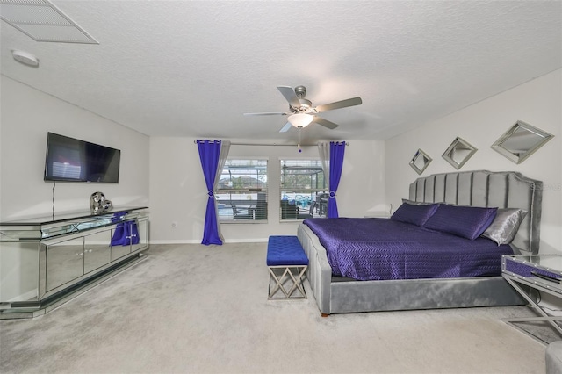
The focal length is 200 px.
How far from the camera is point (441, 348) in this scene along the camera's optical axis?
63.2 inches

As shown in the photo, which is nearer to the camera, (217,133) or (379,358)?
(379,358)

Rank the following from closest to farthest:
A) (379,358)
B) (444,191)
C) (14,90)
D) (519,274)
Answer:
(379,358), (519,274), (14,90), (444,191)

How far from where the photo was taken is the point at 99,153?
322 centimetres

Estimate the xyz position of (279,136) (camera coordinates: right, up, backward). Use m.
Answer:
(-0.03, 1.11, -4.49)

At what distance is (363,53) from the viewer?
1736 mm

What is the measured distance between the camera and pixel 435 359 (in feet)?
4.95

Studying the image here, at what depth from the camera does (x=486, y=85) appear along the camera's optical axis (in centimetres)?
229

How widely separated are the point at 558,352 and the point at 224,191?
15.3 feet

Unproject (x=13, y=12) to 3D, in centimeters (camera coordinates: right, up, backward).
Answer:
(-179, 117, -137)

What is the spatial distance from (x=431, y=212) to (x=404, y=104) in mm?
1613

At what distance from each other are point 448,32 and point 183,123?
12.1ft

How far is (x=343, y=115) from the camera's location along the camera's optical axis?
325 centimetres

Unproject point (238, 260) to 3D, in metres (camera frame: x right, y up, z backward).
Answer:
(-0.74, -1.27, -3.55)

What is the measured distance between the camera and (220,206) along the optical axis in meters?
4.80

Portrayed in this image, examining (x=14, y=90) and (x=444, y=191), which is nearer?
(x=14, y=90)

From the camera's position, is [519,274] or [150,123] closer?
[519,274]

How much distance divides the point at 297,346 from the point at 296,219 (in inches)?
130

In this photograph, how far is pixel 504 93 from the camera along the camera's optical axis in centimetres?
242

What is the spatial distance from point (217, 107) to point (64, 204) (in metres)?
2.46

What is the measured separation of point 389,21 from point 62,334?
359 cm

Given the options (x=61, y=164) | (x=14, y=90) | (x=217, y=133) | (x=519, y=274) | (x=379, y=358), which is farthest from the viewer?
(x=217, y=133)

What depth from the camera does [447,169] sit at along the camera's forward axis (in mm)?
3215
